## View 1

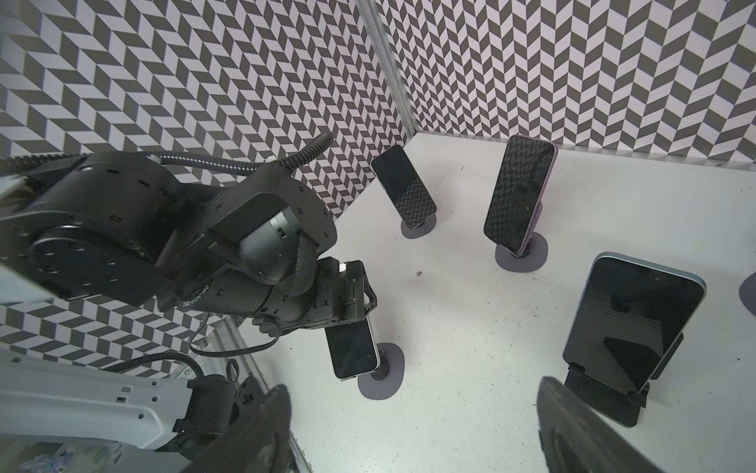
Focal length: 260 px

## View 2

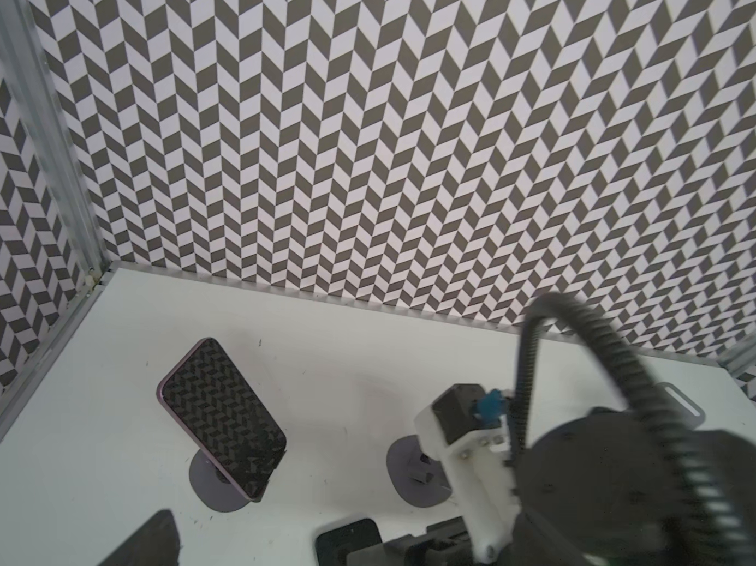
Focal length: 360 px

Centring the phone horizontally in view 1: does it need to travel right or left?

left

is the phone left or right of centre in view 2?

left

